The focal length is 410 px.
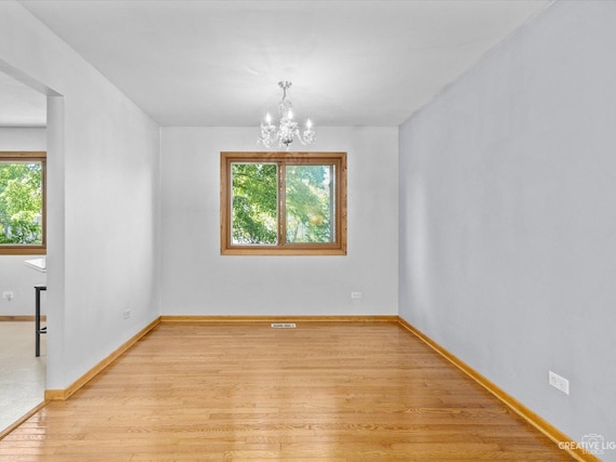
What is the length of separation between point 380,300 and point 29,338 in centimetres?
431

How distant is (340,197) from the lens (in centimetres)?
569

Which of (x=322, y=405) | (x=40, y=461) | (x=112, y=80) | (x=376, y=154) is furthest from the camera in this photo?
(x=376, y=154)

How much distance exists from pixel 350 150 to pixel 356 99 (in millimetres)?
1292

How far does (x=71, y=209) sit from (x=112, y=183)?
844 millimetres

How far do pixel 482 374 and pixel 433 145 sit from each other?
233 centimetres

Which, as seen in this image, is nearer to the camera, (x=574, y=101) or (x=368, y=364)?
(x=574, y=101)

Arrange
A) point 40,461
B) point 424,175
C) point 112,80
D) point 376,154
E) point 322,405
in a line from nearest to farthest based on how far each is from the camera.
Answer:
point 40,461 → point 322,405 → point 112,80 → point 424,175 → point 376,154

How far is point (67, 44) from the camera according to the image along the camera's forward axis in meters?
3.01

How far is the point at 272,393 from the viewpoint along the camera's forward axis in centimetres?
312

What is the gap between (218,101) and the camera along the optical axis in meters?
4.38

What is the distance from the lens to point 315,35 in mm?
2918

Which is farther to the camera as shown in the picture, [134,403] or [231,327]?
[231,327]

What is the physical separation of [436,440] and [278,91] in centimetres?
326

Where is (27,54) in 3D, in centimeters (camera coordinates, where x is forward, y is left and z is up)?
(255, 178, 112)

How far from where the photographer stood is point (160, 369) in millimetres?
3639

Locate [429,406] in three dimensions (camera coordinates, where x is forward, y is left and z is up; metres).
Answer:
(2.94, -0.85, -1.24)

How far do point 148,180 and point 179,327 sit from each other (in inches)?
74.9

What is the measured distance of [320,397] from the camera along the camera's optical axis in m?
3.05

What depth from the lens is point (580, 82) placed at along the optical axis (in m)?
2.29

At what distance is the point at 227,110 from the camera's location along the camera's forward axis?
15.6 feet

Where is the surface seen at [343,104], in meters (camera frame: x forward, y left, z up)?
(4.58, -0.39, 1.40)

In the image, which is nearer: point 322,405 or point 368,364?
point 322,405
